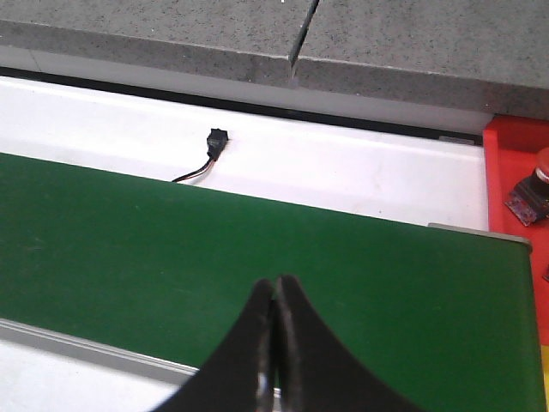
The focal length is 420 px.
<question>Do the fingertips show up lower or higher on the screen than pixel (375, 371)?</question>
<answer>Higher.</answer>
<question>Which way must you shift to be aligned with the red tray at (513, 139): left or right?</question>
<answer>Right.</answer>
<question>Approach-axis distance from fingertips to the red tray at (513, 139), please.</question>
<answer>35.5 cm.</answer>
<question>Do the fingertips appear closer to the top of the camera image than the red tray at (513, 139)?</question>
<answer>No.</answer>
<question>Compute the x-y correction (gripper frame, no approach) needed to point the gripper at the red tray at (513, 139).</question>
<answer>25.4 cm to the right, 3.3 cm down.</answer>
